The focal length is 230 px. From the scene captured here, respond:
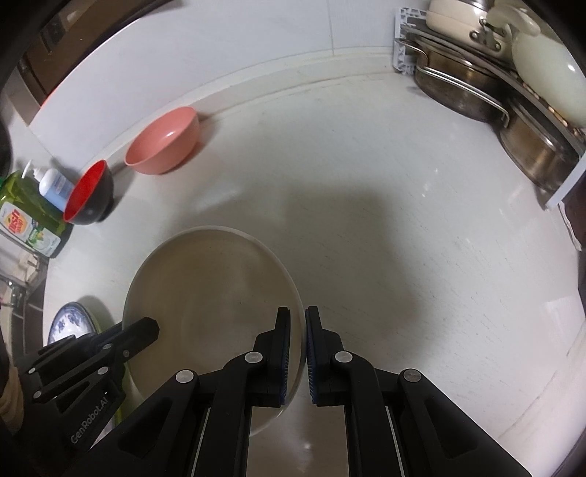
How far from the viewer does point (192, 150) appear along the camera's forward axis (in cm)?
29.1

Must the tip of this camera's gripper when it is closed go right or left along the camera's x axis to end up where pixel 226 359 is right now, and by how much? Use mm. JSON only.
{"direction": "left", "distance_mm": 53}

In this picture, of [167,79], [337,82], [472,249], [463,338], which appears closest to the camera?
[463,338]

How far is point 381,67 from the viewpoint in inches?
12.56

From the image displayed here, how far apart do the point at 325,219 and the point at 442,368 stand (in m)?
0.168

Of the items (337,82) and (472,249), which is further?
(337,82)

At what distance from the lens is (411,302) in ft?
0.534

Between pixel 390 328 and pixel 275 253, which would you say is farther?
pixel 275 253

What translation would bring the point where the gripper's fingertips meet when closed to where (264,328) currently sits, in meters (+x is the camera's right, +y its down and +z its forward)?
(-0.023, 0.016, 0.021)

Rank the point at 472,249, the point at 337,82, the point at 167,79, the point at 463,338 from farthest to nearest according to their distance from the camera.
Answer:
the point at 337,82 → the point at 167,79 → the point at 472,249 → the point at 463,338

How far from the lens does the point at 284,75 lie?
0.304 m

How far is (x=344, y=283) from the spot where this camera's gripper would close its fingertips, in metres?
0.063

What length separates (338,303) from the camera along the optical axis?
173 millimetres

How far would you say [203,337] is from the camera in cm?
15.2

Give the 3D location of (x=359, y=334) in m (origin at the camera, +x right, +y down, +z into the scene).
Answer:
(0.048, 0.063, 0.160)

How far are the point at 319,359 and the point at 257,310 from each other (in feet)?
0.275

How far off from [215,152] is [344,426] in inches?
13.39

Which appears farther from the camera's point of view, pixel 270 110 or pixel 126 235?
pixel 270 110

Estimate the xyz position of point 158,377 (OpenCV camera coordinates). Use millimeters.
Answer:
(-94, 85, 115)

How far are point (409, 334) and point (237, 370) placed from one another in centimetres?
14.0

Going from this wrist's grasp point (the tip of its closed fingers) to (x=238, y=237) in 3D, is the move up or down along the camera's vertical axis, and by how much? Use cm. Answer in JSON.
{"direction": "up", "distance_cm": 4.5}

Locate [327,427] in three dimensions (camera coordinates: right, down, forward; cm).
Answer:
(2.3, 13.2, 13.2)

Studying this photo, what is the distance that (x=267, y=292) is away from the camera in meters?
0.148

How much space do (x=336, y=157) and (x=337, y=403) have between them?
0.780ft

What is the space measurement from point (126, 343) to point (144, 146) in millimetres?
320

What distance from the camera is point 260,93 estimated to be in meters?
0.323

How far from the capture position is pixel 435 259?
0.568 feet
